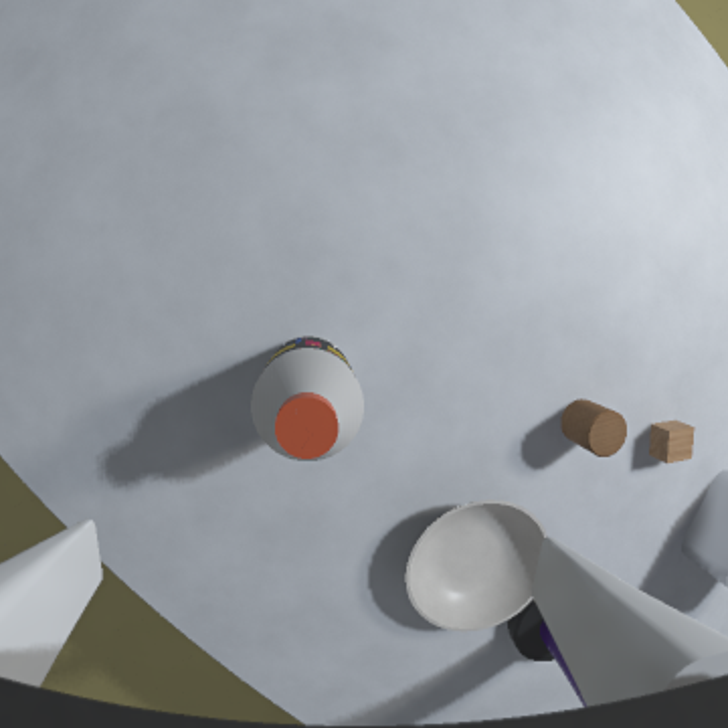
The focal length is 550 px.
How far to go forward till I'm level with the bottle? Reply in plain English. Counting only the direction the gripper points, the bottle is ahead of the jaw tips by 5.3 in.
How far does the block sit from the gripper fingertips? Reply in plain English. Right now, the block is 15.9 in from the gripper tips.
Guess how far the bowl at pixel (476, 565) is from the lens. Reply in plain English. In this image, the depth of the bowl is roughly 17.1 in.
